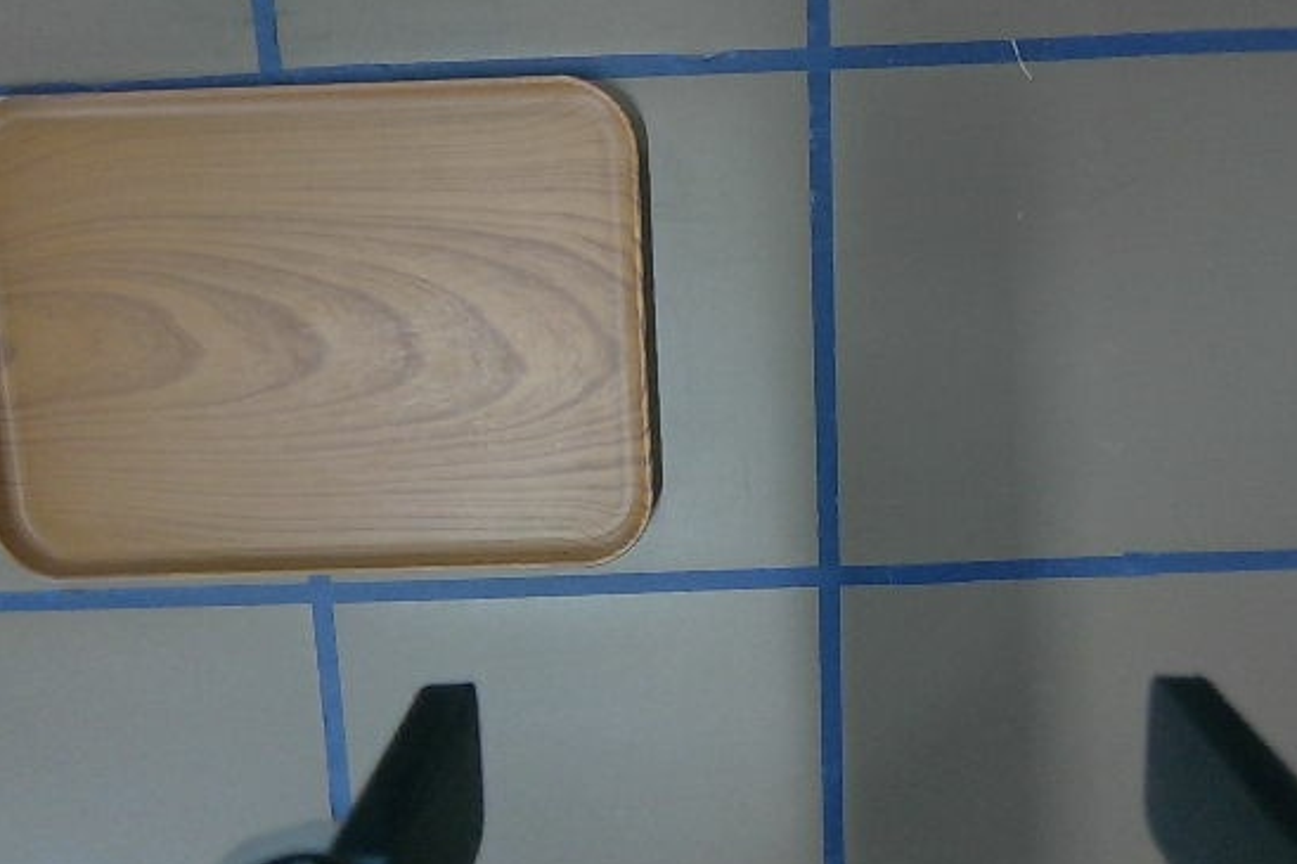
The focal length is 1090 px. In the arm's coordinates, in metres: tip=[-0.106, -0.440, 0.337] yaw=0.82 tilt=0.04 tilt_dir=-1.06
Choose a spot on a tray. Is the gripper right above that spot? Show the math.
Tray: pixel (313, 323)
Where the gripper would land: (759, 328)
Gap right in the image ≈ -0.203 m
Gap up in the image ≈ 0.005 m
Image right, in the arm's axes = (cos(yaw), sin(yaw)) = (cos(0.82), sin(0.82)) = (0.682, 0.731)
Image up, in the arm's axes = (-sin(yaw), cos(yaw)) = (-0.731, 0.682)
Move = gap right × image right + gap up × image up = -0.203 × (0.682, 0.731) + 0.005 × (-0.731, 0.682) = (-0.142, -0.145) m
New position = tip + move = (-0.106, -0.440) + (-0.142, -0.145) = (-0.248, -0.585) m
Length of the move = √((-0.142)² + (-0.145)²) = 0.203 m
Lined up (within 0.02 m)? 0.203 ≥ 0.02, so no
